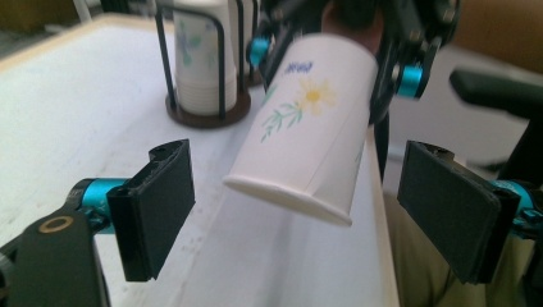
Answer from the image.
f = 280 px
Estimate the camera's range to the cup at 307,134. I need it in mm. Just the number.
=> 113
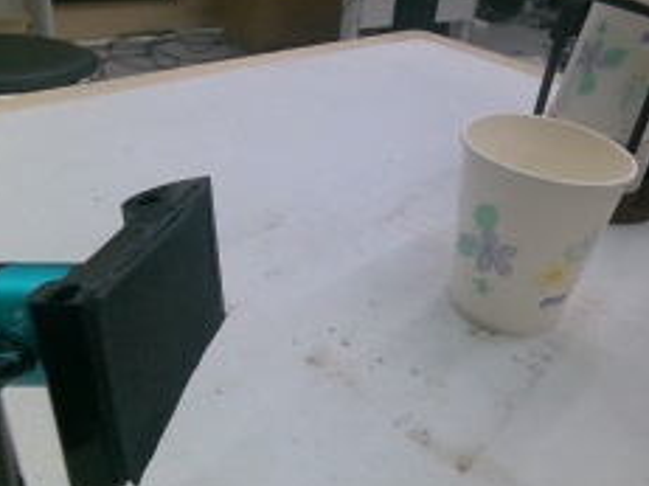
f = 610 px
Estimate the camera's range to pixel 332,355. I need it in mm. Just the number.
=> 248
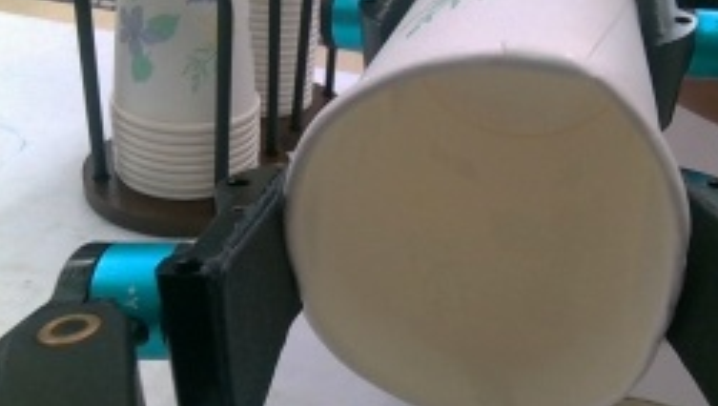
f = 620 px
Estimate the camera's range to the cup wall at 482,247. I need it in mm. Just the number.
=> 89
